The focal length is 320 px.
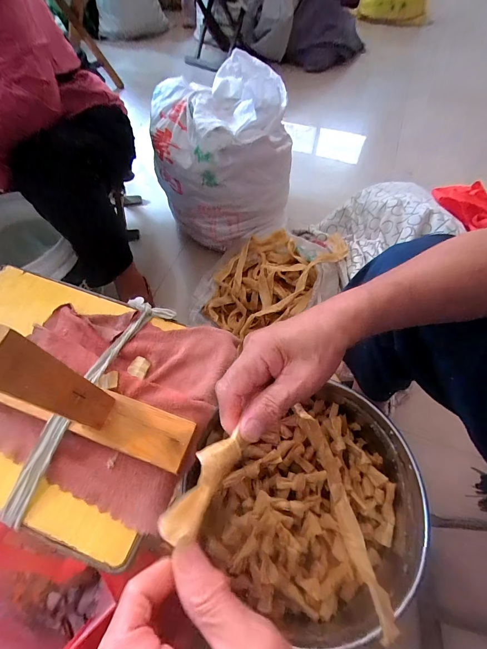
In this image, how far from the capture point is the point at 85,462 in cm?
29.5

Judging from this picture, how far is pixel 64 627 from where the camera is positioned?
521 mm

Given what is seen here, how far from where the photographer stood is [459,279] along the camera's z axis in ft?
0.948

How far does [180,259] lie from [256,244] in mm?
480

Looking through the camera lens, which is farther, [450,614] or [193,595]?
[450,614]

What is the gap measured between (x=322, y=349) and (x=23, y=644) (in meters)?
0.656

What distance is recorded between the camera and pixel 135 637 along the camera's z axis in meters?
0.147

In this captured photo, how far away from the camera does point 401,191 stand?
84.1cm

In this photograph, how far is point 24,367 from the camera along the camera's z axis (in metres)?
0.189

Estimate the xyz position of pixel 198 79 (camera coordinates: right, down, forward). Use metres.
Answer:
(-0.254, -1.377, 1.775)

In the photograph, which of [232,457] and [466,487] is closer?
[232,457]

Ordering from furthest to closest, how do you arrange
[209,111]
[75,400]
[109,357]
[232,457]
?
[209,111] → [109,357] → [75,400] → [232,457]

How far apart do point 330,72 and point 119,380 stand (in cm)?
212.7

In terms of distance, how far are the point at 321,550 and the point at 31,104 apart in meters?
0.755

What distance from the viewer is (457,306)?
0.307 meters

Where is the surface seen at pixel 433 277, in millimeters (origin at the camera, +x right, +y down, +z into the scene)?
(170, -42, 282)

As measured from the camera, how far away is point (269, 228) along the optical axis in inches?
36.77

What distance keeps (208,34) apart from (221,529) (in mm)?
2196

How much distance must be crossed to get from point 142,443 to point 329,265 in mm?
591

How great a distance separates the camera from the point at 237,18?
59.20 inches

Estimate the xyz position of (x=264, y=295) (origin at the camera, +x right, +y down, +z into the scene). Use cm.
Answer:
(5.0, -6.7, 73.6)

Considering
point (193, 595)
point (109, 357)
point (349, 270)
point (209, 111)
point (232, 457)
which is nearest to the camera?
point (193, 595)
